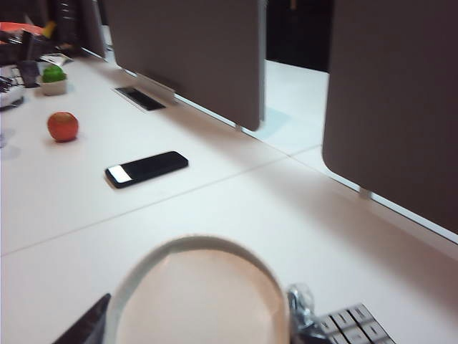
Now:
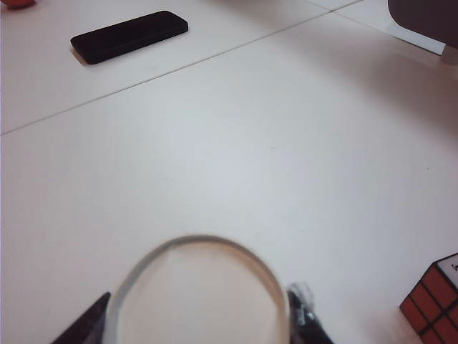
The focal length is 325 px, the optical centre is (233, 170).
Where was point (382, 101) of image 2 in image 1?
[316, 222]
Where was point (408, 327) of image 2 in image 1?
out of view
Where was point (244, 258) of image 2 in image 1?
moved
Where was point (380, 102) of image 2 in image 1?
[314, 223]
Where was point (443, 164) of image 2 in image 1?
[349, 267]
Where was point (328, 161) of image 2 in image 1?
[276, 262]
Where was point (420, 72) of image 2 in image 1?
[343, 203]
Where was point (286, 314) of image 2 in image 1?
on the gripper
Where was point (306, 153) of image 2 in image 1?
hidden
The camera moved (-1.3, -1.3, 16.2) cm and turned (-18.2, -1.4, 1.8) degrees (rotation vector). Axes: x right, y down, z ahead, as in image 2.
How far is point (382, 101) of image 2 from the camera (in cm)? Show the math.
Match in image 1: (316, 222)
Lens distortion: small
Corrected for the turn = (316, 222) rotated by (18.2, 1.4, -1.8) degrees = (325, 115)
Shift in x = 325 - 382 = -57 px
Pixels from centre = 325 - 233 = 92 px
Depth = (focal length × move right - pixels from centre × move ahead) / shift = (325 × (-1.3) - 92 × 16.2) / (-57) = (-422.5 - 1490.4) / (-57) = -1912.9 / (-57) = 33.6 cm
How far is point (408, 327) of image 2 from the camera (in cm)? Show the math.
Match in image 1: out of view, so can't triangulate
Depth ≈ 19.3 cm
